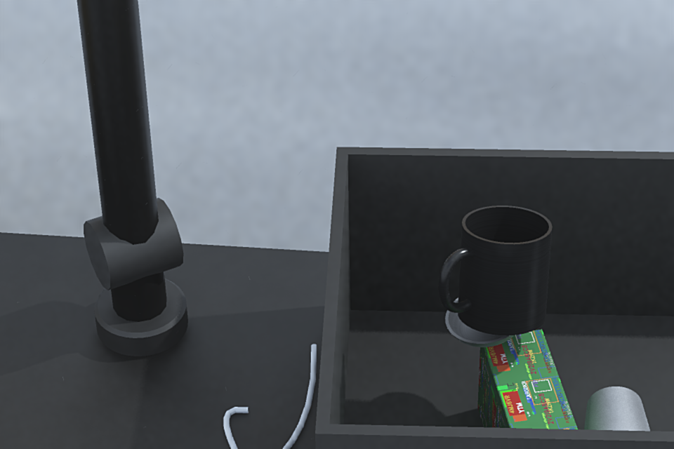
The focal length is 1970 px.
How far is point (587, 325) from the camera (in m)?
2.120
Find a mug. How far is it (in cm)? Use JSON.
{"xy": [500, 271], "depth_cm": 186.6}
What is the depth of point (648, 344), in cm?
209.6
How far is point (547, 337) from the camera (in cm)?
210.7
